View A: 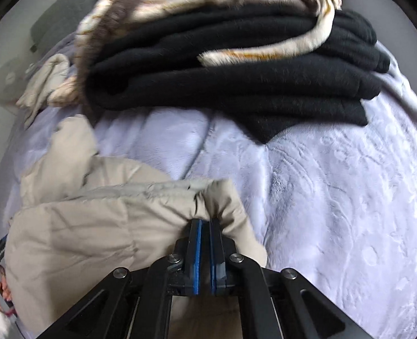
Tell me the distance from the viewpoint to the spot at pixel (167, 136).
18.7 cm
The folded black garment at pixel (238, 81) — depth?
15.1 cm
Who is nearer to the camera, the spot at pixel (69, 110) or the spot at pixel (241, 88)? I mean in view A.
the spot at pixel (241, 88)
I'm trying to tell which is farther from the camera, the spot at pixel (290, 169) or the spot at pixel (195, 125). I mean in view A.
the spot at pixel (195, 125)
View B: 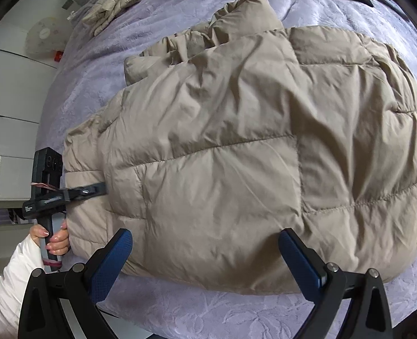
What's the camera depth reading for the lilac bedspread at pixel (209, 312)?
16.8 cm
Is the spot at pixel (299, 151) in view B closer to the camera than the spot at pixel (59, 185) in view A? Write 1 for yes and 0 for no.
1
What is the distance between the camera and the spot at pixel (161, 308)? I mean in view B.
19.1 cm
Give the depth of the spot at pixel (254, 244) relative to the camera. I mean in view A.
10.9 cm
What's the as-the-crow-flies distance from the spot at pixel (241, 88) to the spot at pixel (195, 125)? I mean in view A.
6.5 cm
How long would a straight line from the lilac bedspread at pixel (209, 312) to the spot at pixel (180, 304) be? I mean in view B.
4.4 cm
